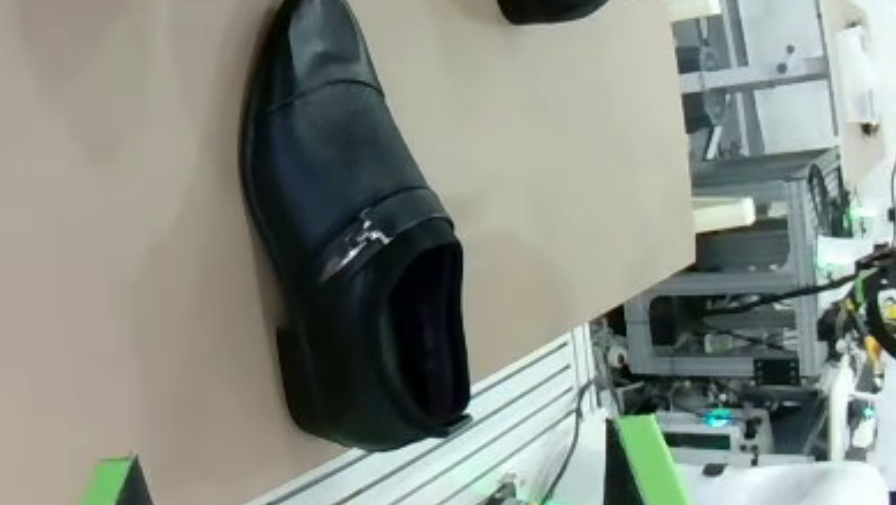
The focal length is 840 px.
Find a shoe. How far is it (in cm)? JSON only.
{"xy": [355, 231], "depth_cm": 44.1}
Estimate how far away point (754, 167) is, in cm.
280.9
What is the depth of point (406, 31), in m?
0.59
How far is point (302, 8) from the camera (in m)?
0.48
